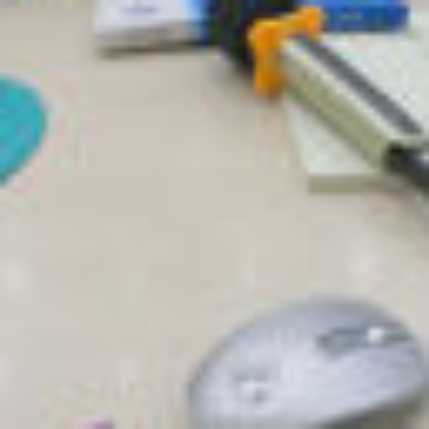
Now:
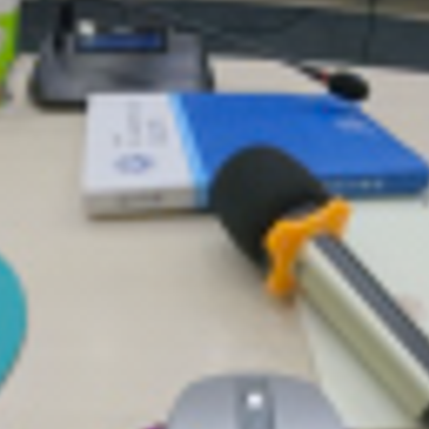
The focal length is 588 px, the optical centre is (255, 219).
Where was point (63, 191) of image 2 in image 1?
[79, 41]
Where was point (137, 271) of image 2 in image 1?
[143, 85]
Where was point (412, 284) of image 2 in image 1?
[386, 87]
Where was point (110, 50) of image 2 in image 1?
out of view
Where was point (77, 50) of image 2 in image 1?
out of view
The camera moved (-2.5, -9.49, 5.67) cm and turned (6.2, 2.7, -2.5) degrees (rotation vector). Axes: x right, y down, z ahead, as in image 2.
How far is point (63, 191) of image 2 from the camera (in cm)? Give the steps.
Same point in image 1: (79, 41)
Lens distortion: too large to triangulate
Estimated depth ≈ 47.0 cm
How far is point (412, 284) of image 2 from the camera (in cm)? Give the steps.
Same point in image 1: (386, 87)
Lens distortion: too large to triangulate
Estimated depth ≈ 39.7 cm
